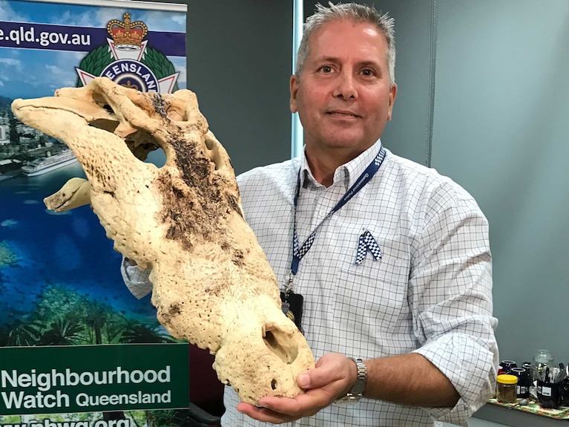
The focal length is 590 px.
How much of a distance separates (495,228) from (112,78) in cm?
234

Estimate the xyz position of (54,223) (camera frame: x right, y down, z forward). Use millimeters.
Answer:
(-941, 42, 2454)

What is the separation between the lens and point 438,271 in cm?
151

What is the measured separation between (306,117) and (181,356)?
51.5 inches

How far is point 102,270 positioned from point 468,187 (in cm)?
225

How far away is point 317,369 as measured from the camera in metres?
1.13

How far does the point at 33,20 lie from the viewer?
7.86ft

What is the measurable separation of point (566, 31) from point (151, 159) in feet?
7.73

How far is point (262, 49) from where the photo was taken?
13.8 feet

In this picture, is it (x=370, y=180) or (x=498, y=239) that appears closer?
(x=370, y=180)

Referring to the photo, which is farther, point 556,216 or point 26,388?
point 556,216

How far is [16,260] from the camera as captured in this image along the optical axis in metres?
2.42

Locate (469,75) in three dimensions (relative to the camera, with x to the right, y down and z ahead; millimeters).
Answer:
(1128, -842, 3606)

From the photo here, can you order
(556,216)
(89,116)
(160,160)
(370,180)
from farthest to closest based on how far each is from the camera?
(556,216), (160,160), (370,180), (89,116)

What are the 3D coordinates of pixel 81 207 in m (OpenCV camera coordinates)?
(-0.85, -0.02, 2.50)

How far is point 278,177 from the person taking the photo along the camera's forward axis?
1.93m

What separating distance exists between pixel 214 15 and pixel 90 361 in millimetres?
2490

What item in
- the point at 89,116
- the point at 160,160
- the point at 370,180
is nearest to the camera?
the point at 89,116

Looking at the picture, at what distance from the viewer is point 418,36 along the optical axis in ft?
12.5

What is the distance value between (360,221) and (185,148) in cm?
55

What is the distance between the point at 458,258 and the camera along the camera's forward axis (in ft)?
4.96

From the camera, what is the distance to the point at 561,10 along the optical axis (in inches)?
127

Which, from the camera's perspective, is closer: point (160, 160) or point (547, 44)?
point (160, 160)
